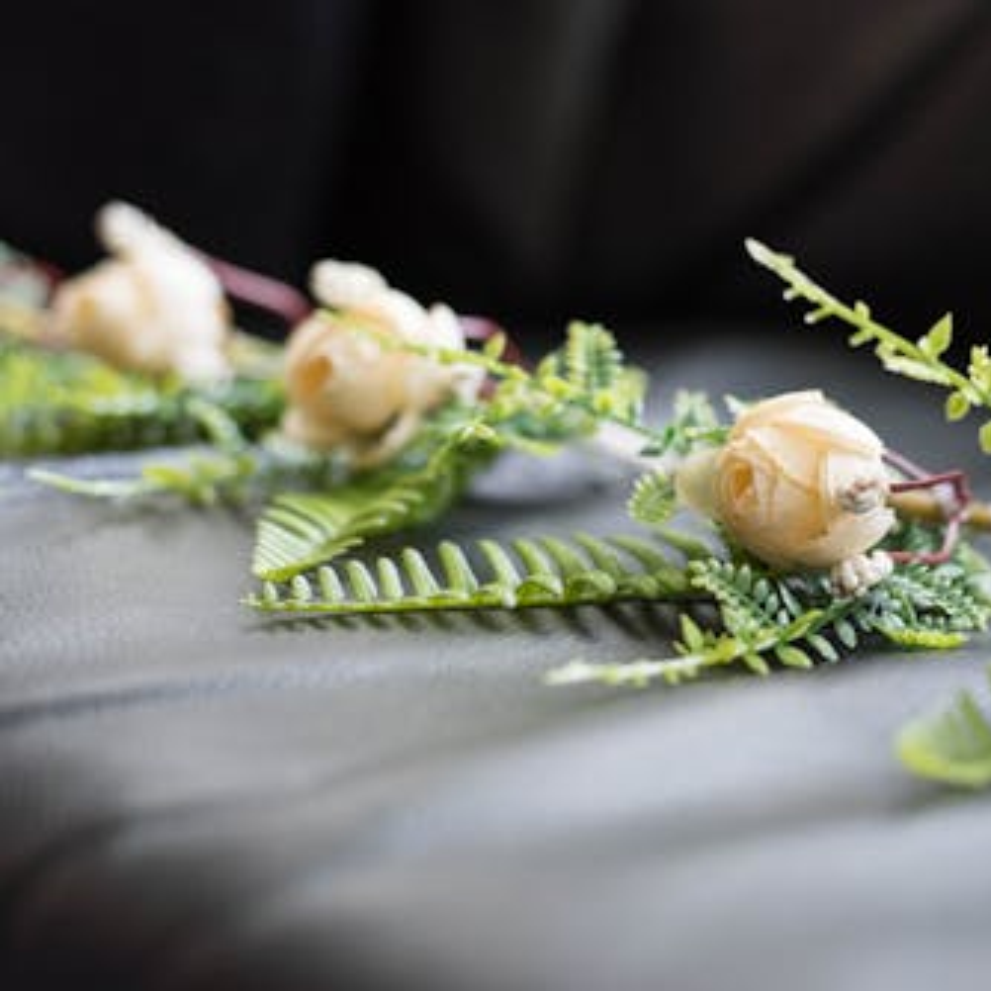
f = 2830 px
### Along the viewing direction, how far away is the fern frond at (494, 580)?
~16.3in

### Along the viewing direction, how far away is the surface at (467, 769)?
~13.6in

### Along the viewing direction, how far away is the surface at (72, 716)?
~14.5in

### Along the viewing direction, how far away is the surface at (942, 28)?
~22.8in

